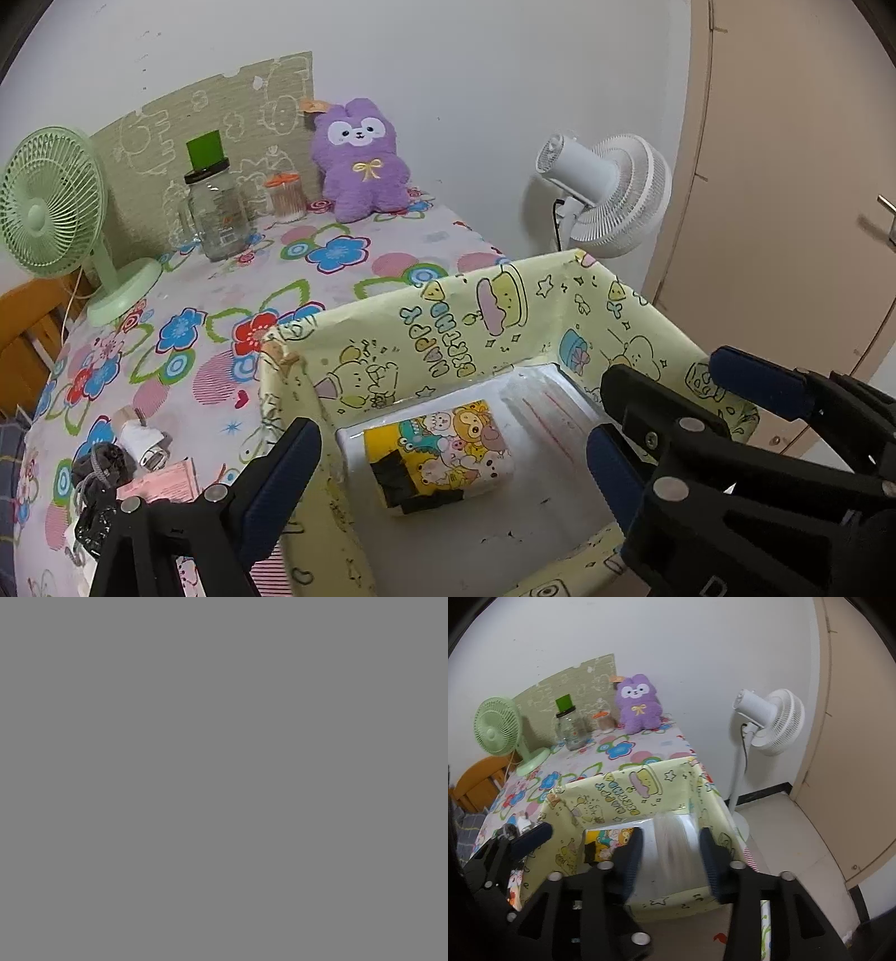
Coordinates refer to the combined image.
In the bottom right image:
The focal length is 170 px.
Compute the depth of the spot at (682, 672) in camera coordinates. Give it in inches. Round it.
Around 21 inches.

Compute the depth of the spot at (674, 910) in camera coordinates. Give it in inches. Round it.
Around 4 inches.

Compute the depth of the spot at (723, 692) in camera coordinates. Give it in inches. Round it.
Around 24 inches.

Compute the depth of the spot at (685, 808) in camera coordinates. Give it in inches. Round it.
Around 10 inches.

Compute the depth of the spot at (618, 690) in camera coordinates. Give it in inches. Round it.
Around 20 inches.

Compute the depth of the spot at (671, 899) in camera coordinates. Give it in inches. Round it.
Around 4 inches.

